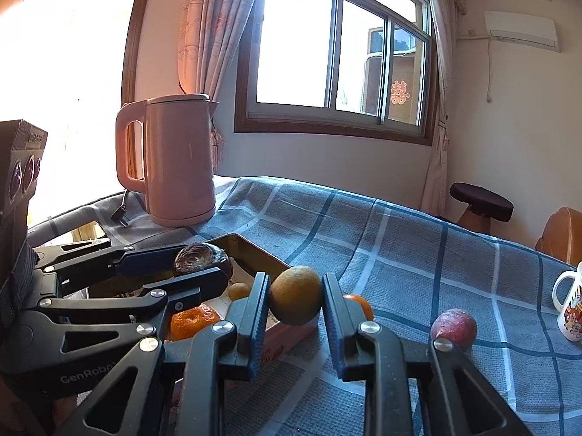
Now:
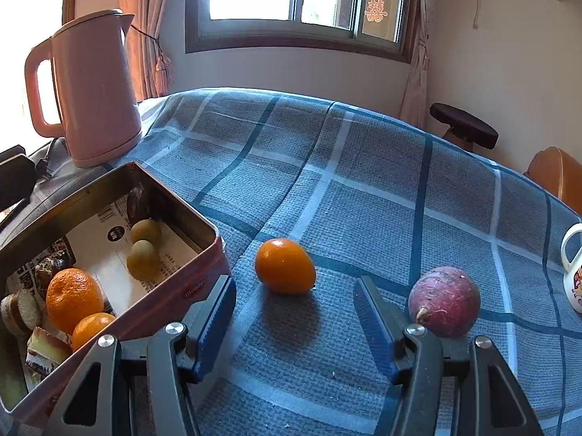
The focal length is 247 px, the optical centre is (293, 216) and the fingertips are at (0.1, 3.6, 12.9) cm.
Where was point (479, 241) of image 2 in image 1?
[482, 297]
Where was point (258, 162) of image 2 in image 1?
[322, 245]
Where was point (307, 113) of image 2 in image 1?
[357, 208]
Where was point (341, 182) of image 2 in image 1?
[382, 261]
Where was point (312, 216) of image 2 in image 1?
[365, 284]
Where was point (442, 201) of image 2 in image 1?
[454, 272]
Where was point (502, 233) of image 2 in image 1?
[501, 290]
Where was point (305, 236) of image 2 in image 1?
[362, 296]
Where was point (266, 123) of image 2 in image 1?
[326, 215]
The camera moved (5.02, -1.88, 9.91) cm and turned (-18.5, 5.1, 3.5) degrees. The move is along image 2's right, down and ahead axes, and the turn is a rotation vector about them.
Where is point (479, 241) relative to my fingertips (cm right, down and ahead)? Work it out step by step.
Match in image 1: (482, 297)
Lens distortion: too large to triangulate
Estimated depth ≈ 21.5 cm
Right of the camera ≈ 20.7 cm
Down from the camera ≈ 2.7 cm
From the fingertips = (right, down, depth) - fingertips = (20.7, 2.7, 21.5) - (0.1, 3.6, 12.9) = (20.6, -0.9, 8.6) cm
Would the fingertips close on that exact spot? no
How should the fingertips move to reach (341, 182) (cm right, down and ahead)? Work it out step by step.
Match in image 1: (382, 261)
Lens distortion: too large to triangulate
Estimated depth ≈ 25.7 cm
Right of the camera = (x - centre x) × depth / focal length = (341 - 293) × 25.7 / 247 = 5.0 cm
Down from the camera = (y - centre y) × depth / focal length = (182 - 216) × 25.7 / 247 = -3.5 cm
From the fingertips = (right, down, depth) - fingertips = (5.0, -3.5, 25.7) - (0.1, 3.6, 12.9) = (4.9, -7.1, 12.8) cm
Would the fingertips close on that exact spot? no
